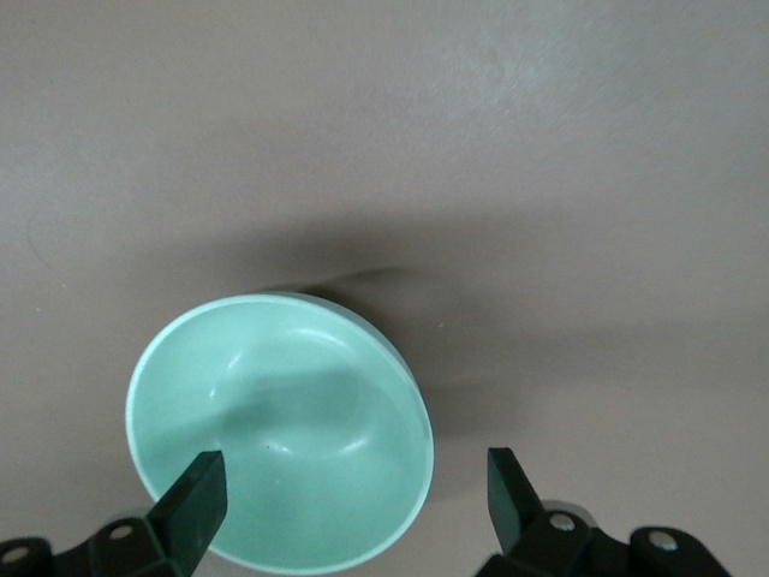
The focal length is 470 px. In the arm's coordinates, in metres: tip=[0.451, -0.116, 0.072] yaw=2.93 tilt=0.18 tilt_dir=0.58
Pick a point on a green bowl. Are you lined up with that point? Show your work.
Green bowl: at (284, 381)
Spot straight below the gripper: (380, 381)
Error right in the picture ≈ -0.050 m
Error up in the picture ≈ -0.004 m
Picture right, in the arm's axes = (cos(yaw), sin(yaw)) = (cos(2.93), sin(2.93)) = (-0.978, 0.210)
Picture up, in the arm's axes = (-sin(yaw), cos(yaw)) = (-0.210, -0.978)
Move = error right × picture right + error up × picture up = -0.050 × (-0.978, 0.210) + (-0.004) × (-0.210, -0.978) = (0.050, -0.007) m
New position = tip + move = (0.451, -0.116) + (0.050, -0.007) = (0.501, -0.123) m
Distance to move = √(0.050² + (-0.007)²) = 0.050 m
Lined up (within 0.02 m)? 0.050 ≥ 0.02, so no
